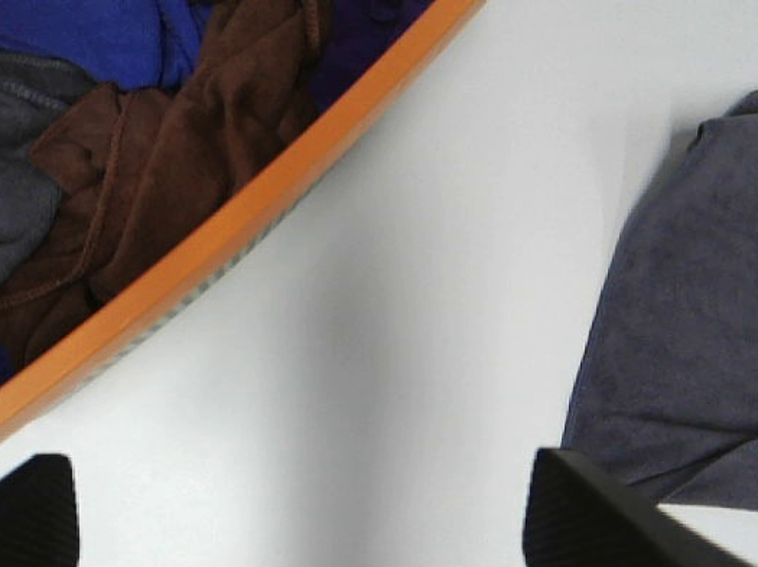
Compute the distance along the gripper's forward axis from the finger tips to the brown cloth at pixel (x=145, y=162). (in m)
About 0.228 meters.
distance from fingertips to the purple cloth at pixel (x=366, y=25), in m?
Distance is 0.329 meters.
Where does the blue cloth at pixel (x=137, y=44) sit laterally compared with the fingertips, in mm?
It's 74 millimeters left.
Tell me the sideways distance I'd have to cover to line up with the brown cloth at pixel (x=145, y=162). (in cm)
Probably 6.8 centimeters left.
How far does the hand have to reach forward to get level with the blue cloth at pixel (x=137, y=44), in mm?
I'd say 265 millimeters.
